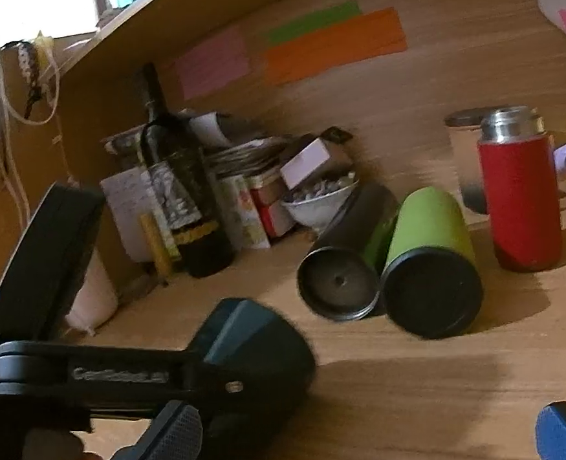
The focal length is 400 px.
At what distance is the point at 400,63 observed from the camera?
482mm

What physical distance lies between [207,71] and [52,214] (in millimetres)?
577

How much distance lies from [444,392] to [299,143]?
41.3cm

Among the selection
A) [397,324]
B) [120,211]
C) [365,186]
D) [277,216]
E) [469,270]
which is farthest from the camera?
[120,211]

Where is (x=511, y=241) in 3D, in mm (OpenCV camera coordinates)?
(176, 5, 274)

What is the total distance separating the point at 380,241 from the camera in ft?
1.067

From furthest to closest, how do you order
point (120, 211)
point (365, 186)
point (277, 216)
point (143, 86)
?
1. point (120, 211)
2. point (277, 216)
3. point (143, 86)
4. point (365, 186)

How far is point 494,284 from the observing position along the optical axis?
0.907ft

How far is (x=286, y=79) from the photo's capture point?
57.6cm

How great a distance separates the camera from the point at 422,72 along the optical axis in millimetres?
473

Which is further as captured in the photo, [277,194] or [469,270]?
[277,194]

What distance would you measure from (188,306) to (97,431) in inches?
7.91

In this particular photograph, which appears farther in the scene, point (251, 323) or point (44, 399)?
point (251, 323)

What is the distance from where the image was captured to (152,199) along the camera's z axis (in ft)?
1.859

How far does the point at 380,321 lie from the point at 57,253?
0.231 meters

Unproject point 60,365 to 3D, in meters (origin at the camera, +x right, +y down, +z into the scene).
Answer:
(-0.080, 0.042, 0.118)

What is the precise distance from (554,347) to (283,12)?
55.2 cm

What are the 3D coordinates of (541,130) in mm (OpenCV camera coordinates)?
(186, -83, 245)

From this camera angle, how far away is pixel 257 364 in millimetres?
183

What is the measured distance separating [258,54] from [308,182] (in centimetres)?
23.2

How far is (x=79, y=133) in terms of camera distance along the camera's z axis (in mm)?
581

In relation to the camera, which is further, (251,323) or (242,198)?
(242,198)

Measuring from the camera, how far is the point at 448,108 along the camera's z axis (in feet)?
1.553
